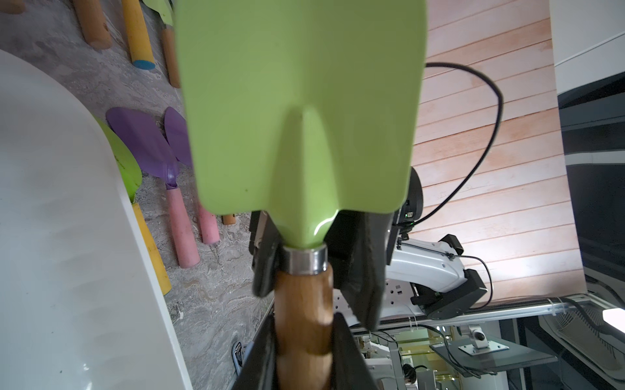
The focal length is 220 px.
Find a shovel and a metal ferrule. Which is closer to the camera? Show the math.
Shovel: at (133, 125), depth ≈ 25.8 cm
Metal ferrule: at (307, 259), depth ≈ 7.1 cm
Comparison: 7.1 < 25.8
Closer to the camera: metal ferrule
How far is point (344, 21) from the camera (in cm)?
4.6
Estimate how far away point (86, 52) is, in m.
0.230
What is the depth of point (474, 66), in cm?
65.3
